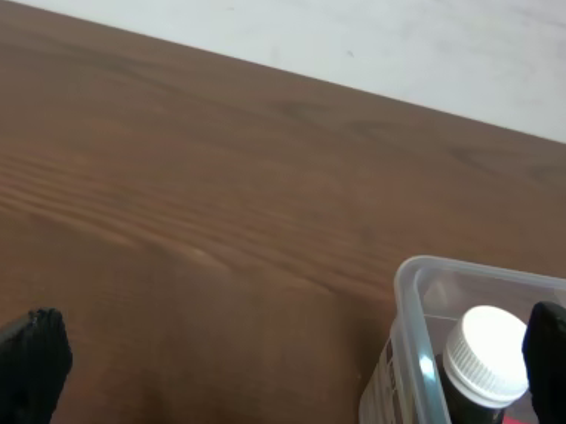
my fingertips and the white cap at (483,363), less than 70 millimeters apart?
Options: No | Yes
No
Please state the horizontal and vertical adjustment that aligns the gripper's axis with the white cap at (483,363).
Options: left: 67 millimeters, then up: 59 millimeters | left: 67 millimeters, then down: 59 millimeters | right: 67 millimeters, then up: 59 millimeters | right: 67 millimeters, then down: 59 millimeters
right: 67 millimeters, then down: 59 millimeters
